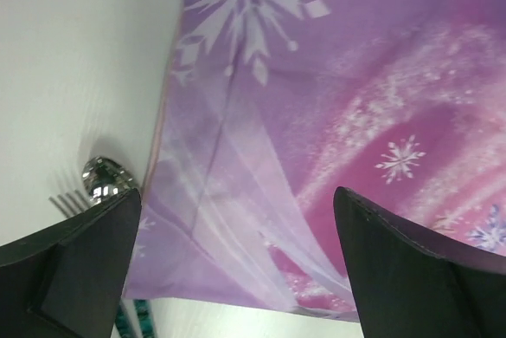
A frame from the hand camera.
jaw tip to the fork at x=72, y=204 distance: 18.3 cm
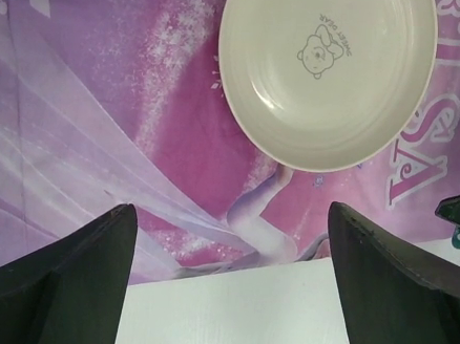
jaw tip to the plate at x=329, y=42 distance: 23.9 cm
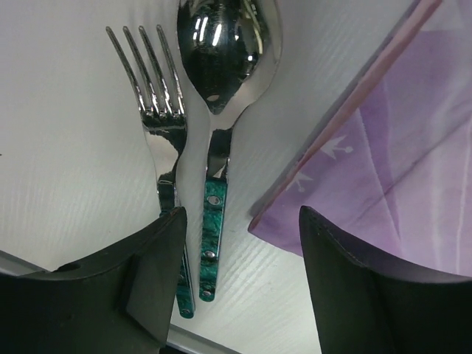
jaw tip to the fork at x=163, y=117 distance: 6.3 cm
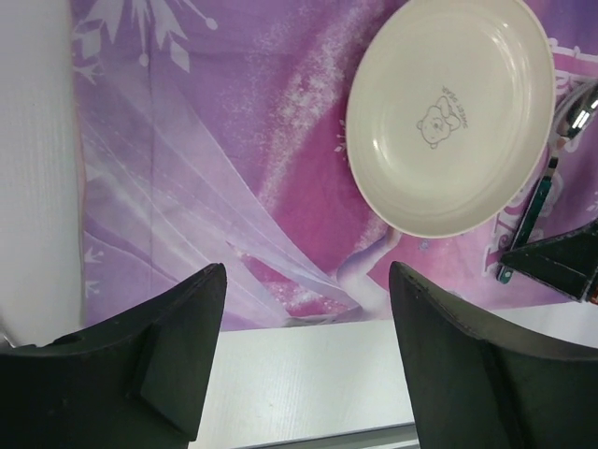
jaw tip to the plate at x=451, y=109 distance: 23.7 cm
